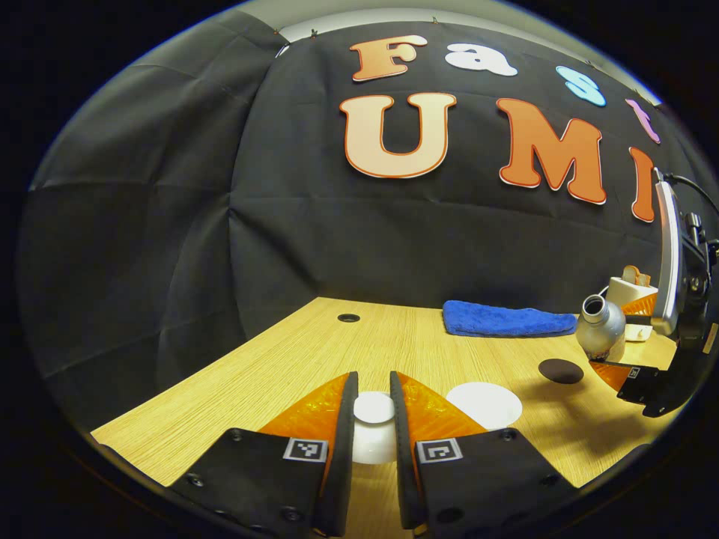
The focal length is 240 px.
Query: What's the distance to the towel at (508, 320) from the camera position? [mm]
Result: approx. 517 millimeters
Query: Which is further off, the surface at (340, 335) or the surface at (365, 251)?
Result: the surface at (365, 251)
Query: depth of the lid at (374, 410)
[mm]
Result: approx. 99 millimeters
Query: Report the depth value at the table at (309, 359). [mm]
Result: approx. 375 millimeters
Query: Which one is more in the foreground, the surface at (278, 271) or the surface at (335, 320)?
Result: the surface at (335, 320)
